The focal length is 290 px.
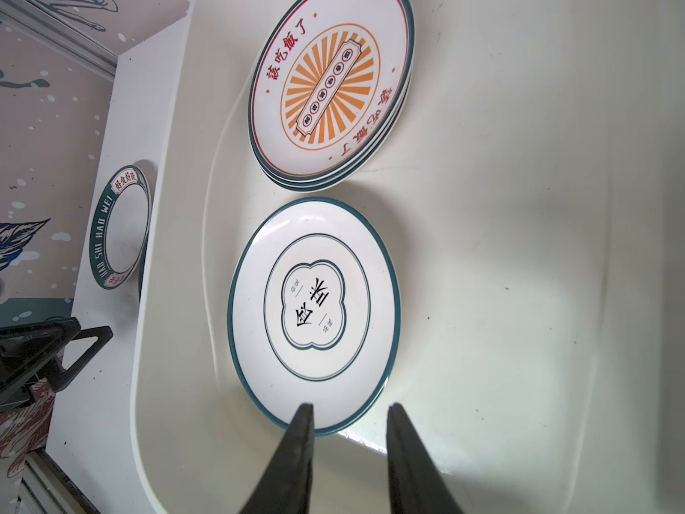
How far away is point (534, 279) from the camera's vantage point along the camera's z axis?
0.180m

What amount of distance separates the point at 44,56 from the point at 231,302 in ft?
2.110

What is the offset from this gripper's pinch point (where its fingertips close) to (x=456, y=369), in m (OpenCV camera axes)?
(0.078, 0.023, 0.104)

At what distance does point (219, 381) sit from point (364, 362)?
0.166 meters

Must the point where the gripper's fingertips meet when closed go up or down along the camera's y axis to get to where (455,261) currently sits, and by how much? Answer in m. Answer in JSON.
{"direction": "up", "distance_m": 0.046}

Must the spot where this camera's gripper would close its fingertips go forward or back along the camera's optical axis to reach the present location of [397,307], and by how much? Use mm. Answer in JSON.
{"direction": "forward", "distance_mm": 100}

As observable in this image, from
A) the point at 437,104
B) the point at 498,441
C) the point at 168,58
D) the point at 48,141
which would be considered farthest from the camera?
the point at 48,141

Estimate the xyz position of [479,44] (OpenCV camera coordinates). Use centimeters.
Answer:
(10.3, -15.0, 21.2)

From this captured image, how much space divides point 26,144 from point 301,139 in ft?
1.968

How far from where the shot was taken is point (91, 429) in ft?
1.490

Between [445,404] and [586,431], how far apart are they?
77 millimetres

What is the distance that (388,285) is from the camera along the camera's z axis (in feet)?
0.664

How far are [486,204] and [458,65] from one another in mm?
107

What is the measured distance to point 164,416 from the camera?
0.248m

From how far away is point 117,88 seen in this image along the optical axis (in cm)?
57.1

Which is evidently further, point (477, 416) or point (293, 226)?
point (293, 226)

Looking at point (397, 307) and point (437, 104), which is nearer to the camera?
point (397, 307)

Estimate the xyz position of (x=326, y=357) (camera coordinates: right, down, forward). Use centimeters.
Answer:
(-1.2, 7.7, 23.9)

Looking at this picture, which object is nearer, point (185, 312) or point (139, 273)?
point (185, 312)

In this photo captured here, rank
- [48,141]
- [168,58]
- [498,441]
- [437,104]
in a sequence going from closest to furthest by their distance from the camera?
[498,441] → [437,104] → [168,58] → [48,141]

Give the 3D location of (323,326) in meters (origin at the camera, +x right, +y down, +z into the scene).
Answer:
(-0.015, 0.054, 0.245)

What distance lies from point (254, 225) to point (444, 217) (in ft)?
0.649

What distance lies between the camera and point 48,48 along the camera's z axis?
549mm

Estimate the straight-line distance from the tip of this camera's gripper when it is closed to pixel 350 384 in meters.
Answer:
0.130

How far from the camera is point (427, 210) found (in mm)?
221

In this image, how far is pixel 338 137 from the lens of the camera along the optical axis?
0.254 metres

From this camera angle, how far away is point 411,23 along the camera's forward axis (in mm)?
209
